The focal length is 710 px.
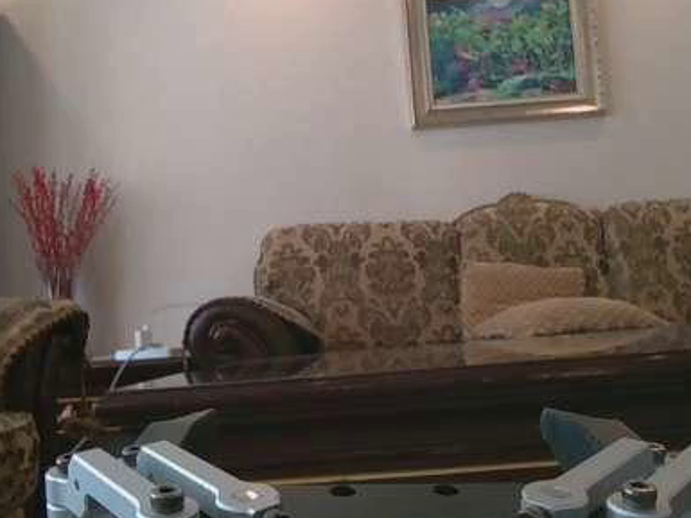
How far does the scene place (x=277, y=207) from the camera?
2882 mm

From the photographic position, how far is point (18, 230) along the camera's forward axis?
2901mm

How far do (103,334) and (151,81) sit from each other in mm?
1069

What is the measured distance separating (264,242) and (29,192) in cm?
93.3

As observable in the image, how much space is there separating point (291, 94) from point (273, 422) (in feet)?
7.838

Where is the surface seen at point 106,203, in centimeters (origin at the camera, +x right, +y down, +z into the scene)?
(-98.2, -22.9, 290.0)

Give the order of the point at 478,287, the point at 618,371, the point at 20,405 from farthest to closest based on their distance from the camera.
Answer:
the point at 478,287 > the point at 20,405 > the point at 618,371

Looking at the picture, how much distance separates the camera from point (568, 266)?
250.8 cm

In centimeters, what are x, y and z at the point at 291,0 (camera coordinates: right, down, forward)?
(-22.8, -109.1, 298.4)

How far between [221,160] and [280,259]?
60.0 centimetres

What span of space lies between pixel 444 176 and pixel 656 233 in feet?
2.720

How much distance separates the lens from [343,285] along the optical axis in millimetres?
2521

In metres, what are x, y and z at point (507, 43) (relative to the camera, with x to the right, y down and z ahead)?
(0.664, -0.887, 2.913)

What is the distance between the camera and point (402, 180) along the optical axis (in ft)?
9.446

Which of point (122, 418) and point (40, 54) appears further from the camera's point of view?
point (40, 54)

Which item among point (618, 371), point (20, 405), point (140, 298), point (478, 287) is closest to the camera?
point (618, 371)

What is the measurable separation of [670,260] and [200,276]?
1.767 meters

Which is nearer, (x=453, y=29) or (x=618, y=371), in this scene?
(x=618, y=371)

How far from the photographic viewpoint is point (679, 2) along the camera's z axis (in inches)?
115.03

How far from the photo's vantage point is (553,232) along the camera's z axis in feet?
8.400

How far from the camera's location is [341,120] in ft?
9.565

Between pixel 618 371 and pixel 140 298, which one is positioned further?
pixel 140 298

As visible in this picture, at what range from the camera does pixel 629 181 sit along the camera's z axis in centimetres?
284.6
